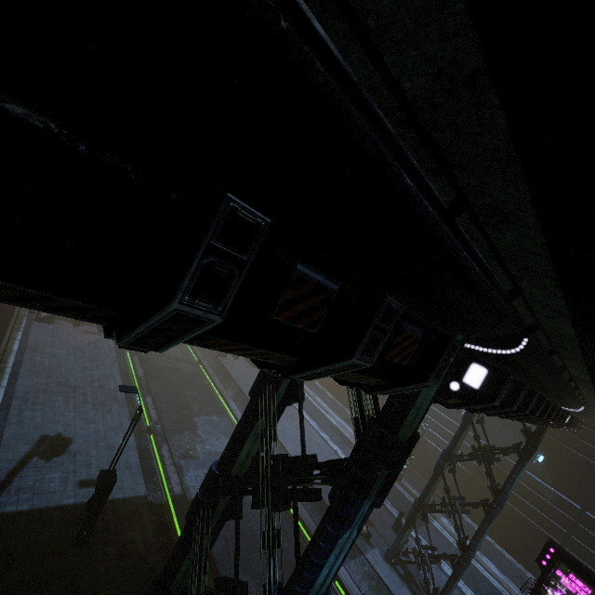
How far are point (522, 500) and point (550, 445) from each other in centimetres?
467

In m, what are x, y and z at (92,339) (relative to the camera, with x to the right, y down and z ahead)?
(-15.21, 3.14, 22.08)

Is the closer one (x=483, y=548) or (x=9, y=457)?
(x=9, y=457)

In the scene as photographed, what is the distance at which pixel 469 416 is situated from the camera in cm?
1491

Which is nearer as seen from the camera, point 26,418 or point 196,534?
point 196,534

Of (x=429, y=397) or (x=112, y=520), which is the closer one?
(x=429, y=397)

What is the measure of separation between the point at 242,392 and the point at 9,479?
54.4ft

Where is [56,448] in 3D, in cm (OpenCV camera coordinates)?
(-1016, 636, 1252)

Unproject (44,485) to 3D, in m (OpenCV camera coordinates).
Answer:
(-9.29, 6.91, 10.91)

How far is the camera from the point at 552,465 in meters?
22.0

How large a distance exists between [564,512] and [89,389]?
32272 millimetres

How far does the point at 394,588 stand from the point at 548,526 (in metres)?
15.0

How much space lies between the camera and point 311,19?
111 centimetres

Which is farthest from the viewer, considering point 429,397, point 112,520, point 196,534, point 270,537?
point 112,520

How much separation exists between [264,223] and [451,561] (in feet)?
62.4

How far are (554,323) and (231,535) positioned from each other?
629 inches

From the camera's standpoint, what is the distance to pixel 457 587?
53.5ft

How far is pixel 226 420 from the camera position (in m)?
22.6

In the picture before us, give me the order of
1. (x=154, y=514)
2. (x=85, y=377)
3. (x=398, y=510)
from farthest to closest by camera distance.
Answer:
(x=398, y=510) → (x=85, y=377) → (x=154, y=514)

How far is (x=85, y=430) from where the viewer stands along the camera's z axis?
14078 millimetres

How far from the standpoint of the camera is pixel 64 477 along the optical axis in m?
11.6

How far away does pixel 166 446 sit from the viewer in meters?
16.2

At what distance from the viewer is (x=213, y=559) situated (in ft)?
41.0
